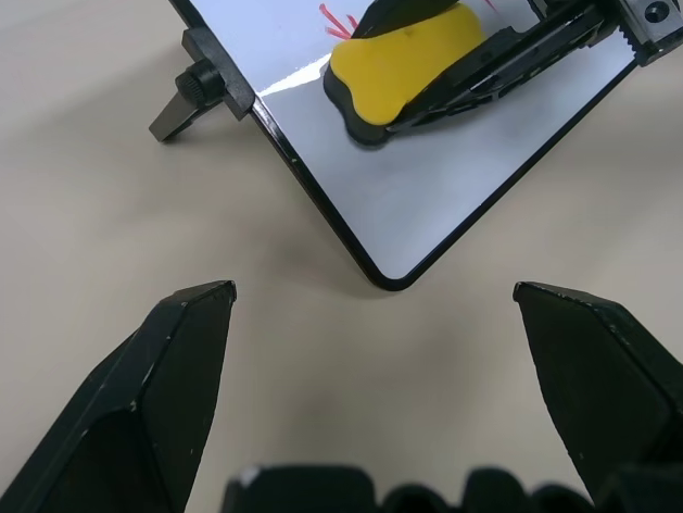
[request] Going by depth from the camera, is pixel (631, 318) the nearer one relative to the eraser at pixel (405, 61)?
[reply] yes
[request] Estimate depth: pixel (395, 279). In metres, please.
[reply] 0.156 m
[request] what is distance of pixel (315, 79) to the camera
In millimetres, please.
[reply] 153 mm
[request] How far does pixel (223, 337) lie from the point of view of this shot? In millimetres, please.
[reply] 97 mm
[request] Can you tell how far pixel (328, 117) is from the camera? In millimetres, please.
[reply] 153 mm
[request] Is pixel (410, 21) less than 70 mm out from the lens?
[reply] no
